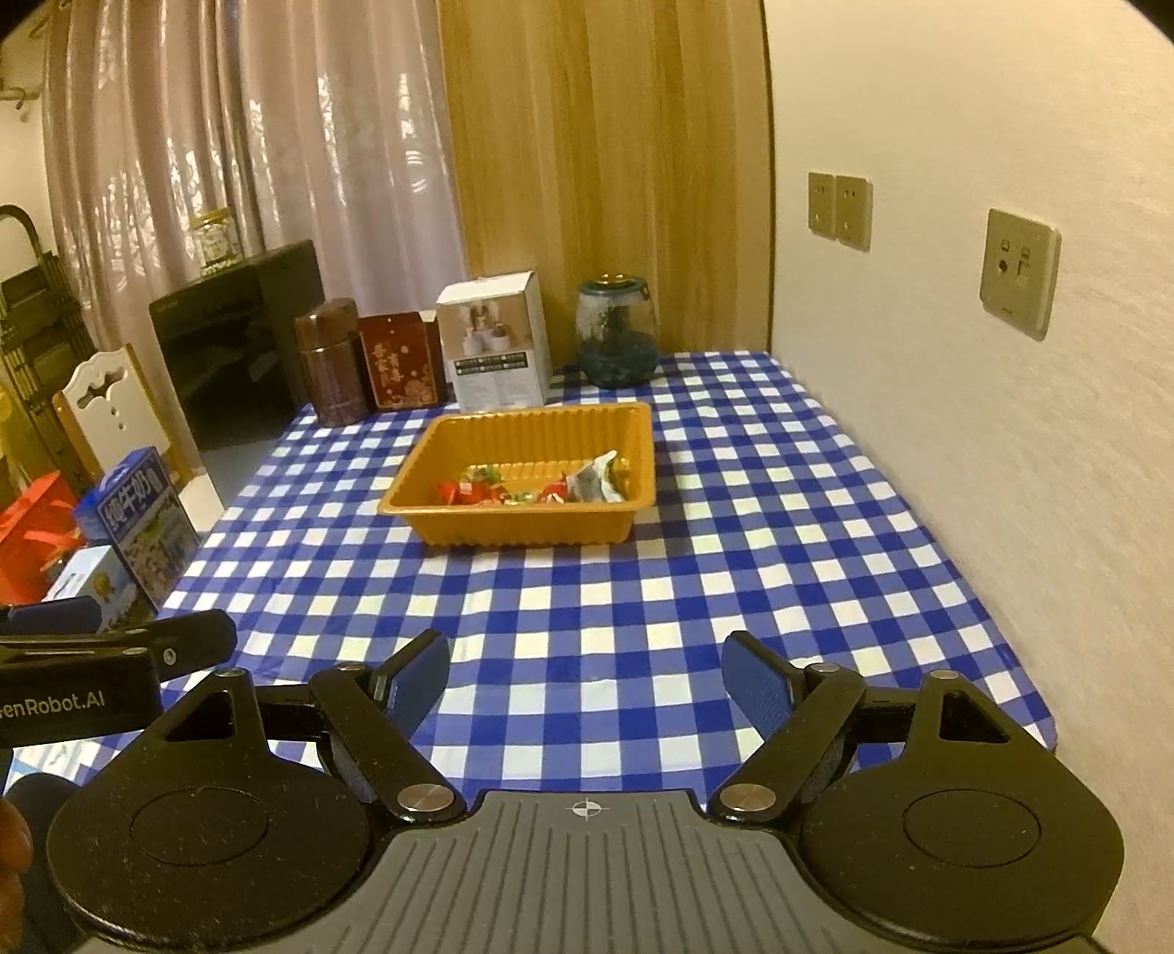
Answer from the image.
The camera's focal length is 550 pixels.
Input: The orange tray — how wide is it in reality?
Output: 270 mm
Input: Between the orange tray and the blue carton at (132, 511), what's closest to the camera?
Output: the orange tray
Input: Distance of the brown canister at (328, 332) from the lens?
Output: 753 mm
